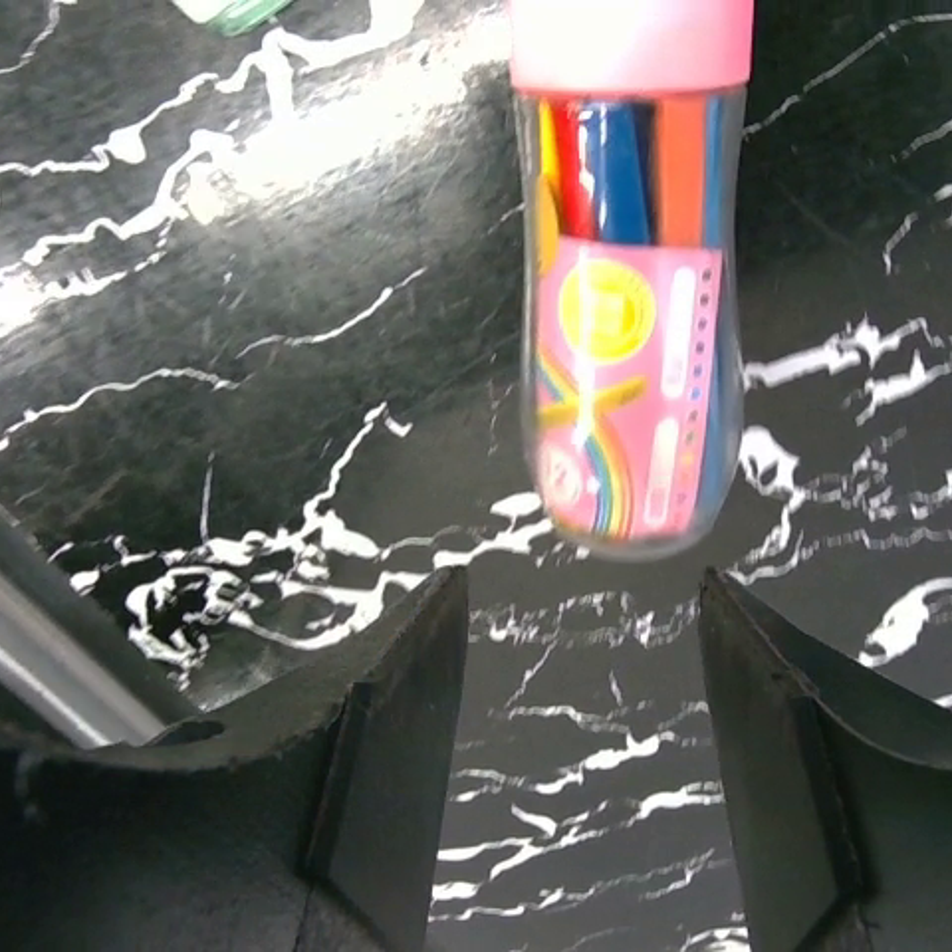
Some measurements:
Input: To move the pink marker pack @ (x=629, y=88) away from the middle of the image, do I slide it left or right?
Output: right
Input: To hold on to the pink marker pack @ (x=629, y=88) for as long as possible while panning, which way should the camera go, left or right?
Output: right
